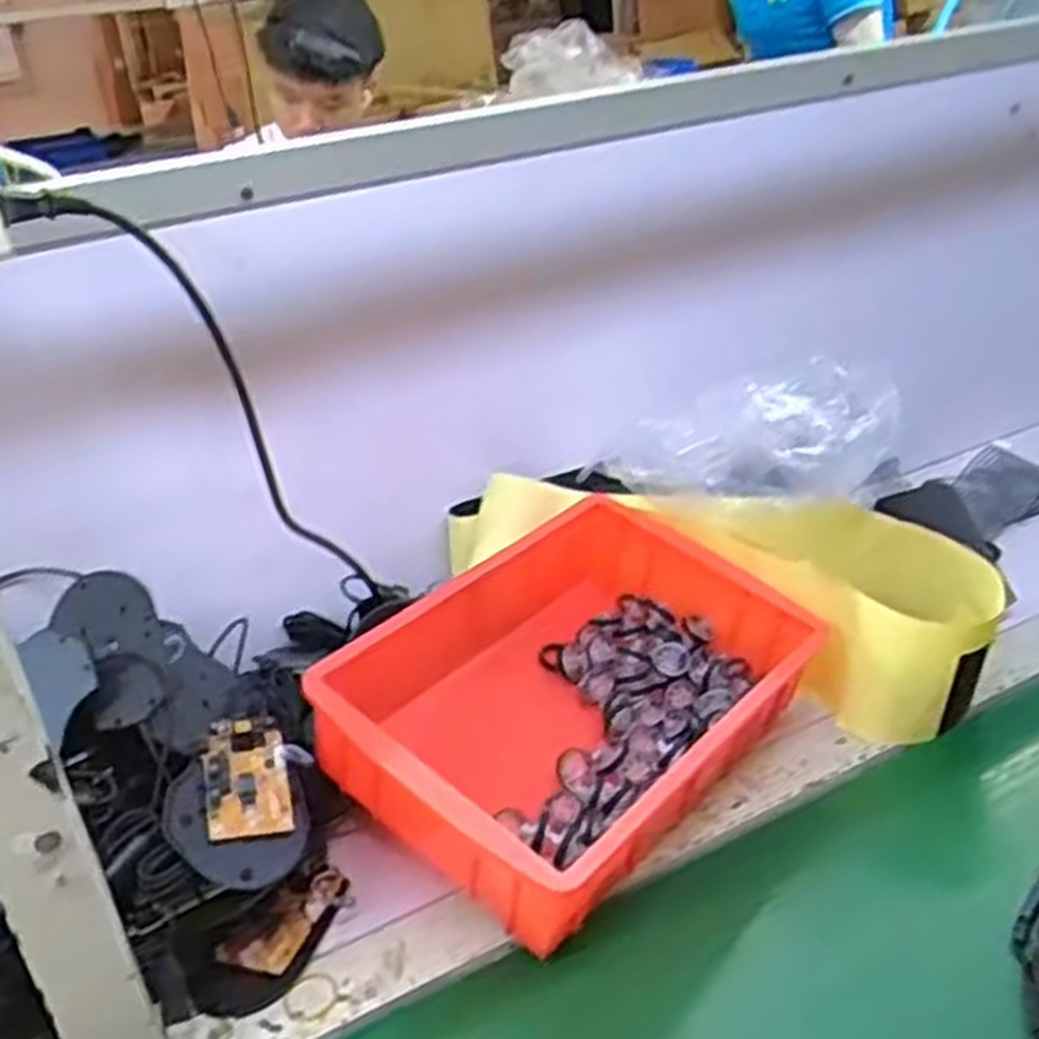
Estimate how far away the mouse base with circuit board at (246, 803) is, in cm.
59.5
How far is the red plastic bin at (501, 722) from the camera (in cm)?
68.2
